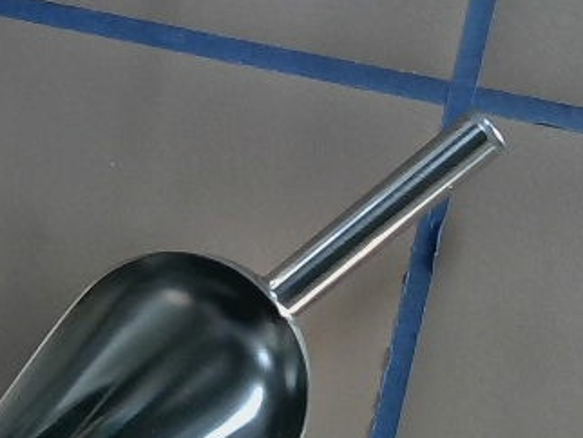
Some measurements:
The depth of the spot at pixel (444, 366) is 340 mm.
The estimated distance from the spot at pixel (551, 64) to the spot at pixel (444, 366) is 129 mm.
The spot at pixel (551, 64) lies at roughly 349 mm from the camera.
